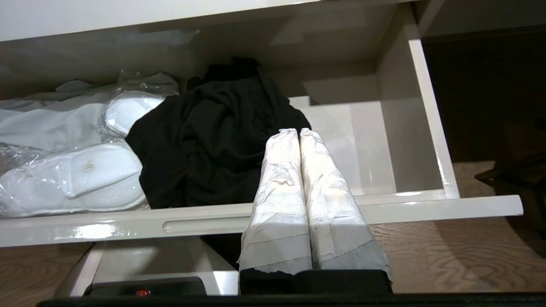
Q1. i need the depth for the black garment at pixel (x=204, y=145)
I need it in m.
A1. roughly 0.351 m

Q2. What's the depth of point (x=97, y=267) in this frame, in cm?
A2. roughly 60.0 cm

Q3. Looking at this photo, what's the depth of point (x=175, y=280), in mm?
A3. roughly 576 mm

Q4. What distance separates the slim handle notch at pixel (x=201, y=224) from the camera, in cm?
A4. roughly 26.8 cm

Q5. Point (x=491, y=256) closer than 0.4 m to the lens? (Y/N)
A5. N

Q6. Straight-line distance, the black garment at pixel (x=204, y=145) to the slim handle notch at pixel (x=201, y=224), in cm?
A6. roughly 11.7 cm

